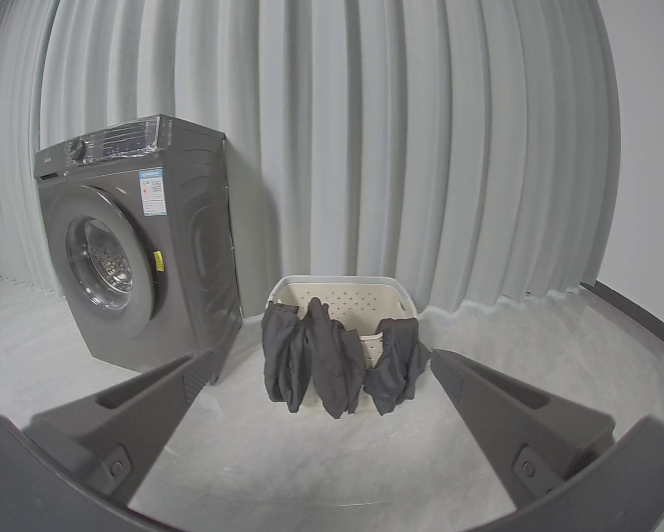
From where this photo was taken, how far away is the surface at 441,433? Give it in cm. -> 60.3 centimetres
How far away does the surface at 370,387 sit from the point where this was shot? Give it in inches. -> 21.8 inches
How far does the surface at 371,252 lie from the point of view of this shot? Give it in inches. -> 40.0 inches
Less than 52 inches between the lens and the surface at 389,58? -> Yes
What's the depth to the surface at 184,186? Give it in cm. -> 53.2 centimetres
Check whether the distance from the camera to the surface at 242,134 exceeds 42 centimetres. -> Yes
